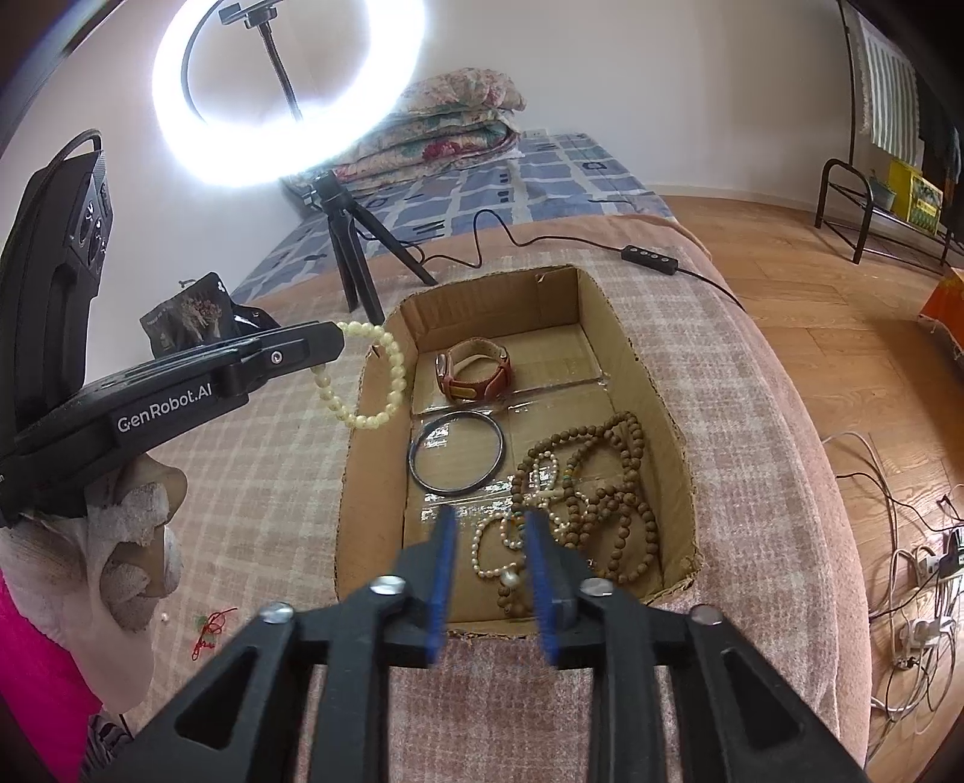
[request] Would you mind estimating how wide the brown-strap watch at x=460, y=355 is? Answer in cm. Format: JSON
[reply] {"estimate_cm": 5.7}
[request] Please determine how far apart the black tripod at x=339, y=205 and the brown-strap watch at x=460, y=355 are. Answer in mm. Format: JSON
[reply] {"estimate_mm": 203}
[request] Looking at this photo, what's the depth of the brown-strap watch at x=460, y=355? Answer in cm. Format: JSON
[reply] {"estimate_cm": 30.3}
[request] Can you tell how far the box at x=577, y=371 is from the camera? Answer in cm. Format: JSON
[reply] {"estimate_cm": 28.4}
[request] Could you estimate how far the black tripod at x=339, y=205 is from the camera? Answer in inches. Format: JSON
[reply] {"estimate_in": 12.0}
